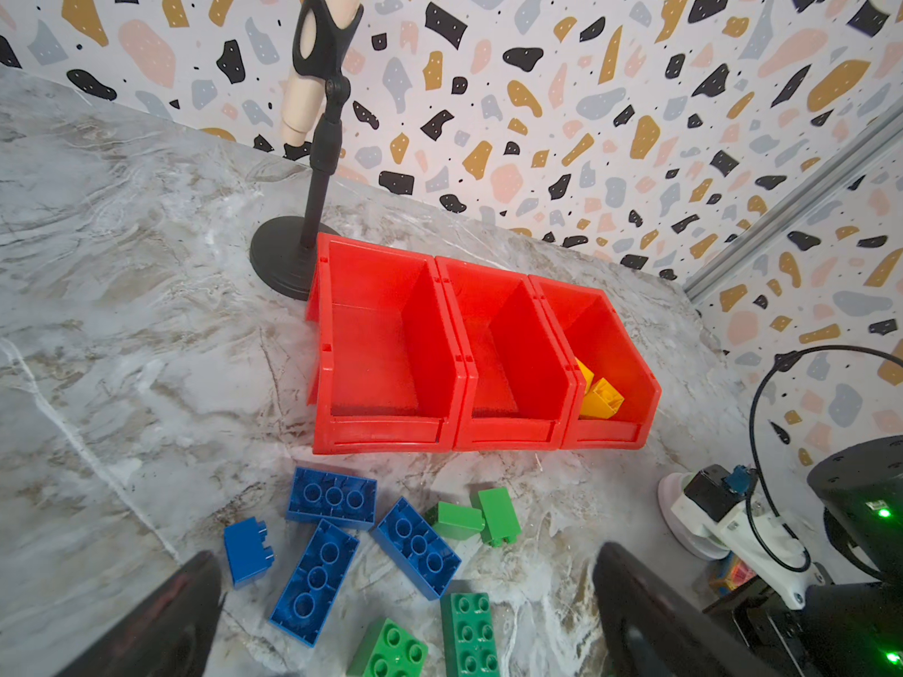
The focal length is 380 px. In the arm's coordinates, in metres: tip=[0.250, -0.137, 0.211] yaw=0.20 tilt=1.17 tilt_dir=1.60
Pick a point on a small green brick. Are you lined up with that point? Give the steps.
Small green brick: pixel (501, 532)
Spot straight below the gripper: (291, 639)
Offset right in the picture: about 0.161 m
Offset up in the picture: about 0.071 m
Picture right, in the arm's axes = (cos(yaw), sin(yaw)) = (cos(0.20), sin(0.20)) = (0.980, 0.199)
Picture up, in the arm's axes = (-sin(yaw), cos(yaw)) = (-0.199, 0.980)
Move = offset right * picture right + offset up * picture up = 0.161 * (0.980, 0.199) + 0.071 * (-0.199, 0.980) = (0.144, 0.102) m
Goal = tip + move = (0.250, -0.137) + (0.144, 0.102) = (0.394, -0.035) m
Length of the move = sqrt(0.144^2 + 0.102^2) = 0.176 m
Lined up (within 0.02 m)? 0.176 >= 0.02, so no
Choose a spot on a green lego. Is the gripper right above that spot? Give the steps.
Green lego: pixel (467, 610)
Spot straight below the gripper: (291, 639)
Offset right in the picture: about 0.119 m
Offset up in the picture: about 0.017 m
Picture right, in the arm's axes = (cos(yaw), sin(yaw)) = (cos(0.20), sin(0.20)) = (0.980, 0.199)
Picture up, in the arm's axes = (-sin(yaw), cos(yaw)) = (-0.199, 0.980)
Move = offset right * picture right + offset up * picture up = 0.119 * (0.980, 0.199) + 0.017 * (-0.199, 0.980) = (0.113, 0.040) m
Goal = tip + move = (0.250, -0.137) + (0.113, 0.040) = (0.363, -0.097) m
Length of the move = sqrt(0.113^2 + 0.040^2) = 0.120 m
Lined up (within 0.02 m)? 0.120 >= 0.02, so no
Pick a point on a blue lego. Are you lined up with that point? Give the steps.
Blue lego: pixel (403, 534)
Spot straight below the gripper: (291, 639)
Offset right in the picture: about 0.074 m
Offset up in the picture: about 0.064 m
Picture right, in the arm's axes = (cos(yaw), sin(yaw)) = (cos(0.20), sin(0.20)) = (0.980, 0.199)
Picture up, in the arm's axes = (-sin(yaw), cos(yaw)) = (-0.199, 0.980)
Move = offset right * picture right + offset up * picture up = 0.074 * (0.980, 0.199) + 0.064 * (-0.199, 0.980) = (0.060, 0.077) m
Goal = tip + move = (0.250, -0.137) + (0.060, 0.077) = (0.310, -0.060) m
Length of the move = sqrt(0.060^2 + 0.077^2) = 0.098 m
Lined up (within 0.02 m)? 0.098 >= 0.02, so no
